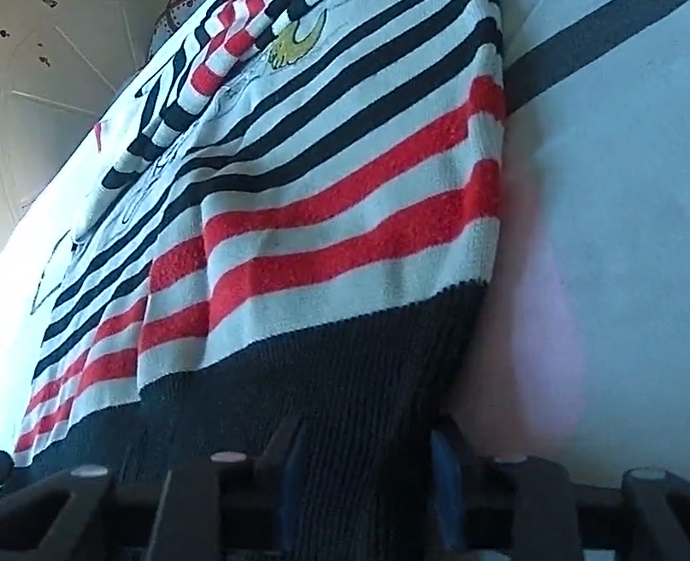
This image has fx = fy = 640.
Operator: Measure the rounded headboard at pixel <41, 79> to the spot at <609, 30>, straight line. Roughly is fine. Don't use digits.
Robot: one hundred eighty-six centimetres
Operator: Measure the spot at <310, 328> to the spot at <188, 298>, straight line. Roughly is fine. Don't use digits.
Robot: ten centimetres
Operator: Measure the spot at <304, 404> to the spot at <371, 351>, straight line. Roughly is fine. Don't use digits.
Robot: three centimetres
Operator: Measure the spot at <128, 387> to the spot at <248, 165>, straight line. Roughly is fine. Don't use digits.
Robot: thirteen centimetres
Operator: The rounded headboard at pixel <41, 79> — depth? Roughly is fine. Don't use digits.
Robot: one hundred sixty-seven centimetres
